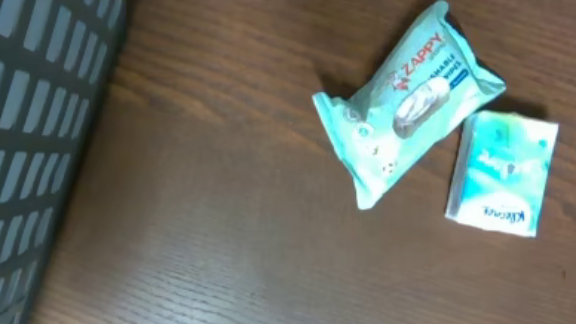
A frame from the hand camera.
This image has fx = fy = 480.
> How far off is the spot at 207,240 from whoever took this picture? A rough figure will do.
around 34 cm
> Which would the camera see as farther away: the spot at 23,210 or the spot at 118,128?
the spot at 118,128
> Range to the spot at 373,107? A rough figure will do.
around 30 cm
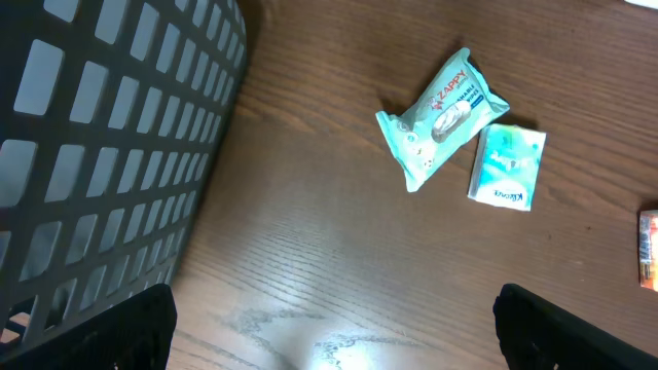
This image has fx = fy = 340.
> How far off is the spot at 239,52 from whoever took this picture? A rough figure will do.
around 29 cm
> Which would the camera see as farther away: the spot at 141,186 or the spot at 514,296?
the spot at 141,186
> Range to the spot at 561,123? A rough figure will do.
around 33 cm
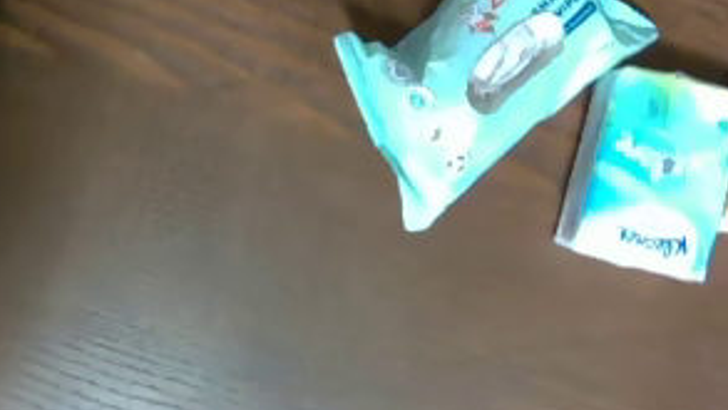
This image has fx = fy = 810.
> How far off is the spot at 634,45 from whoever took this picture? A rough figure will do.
around 34 cm
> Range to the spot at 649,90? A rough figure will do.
around 33 cm
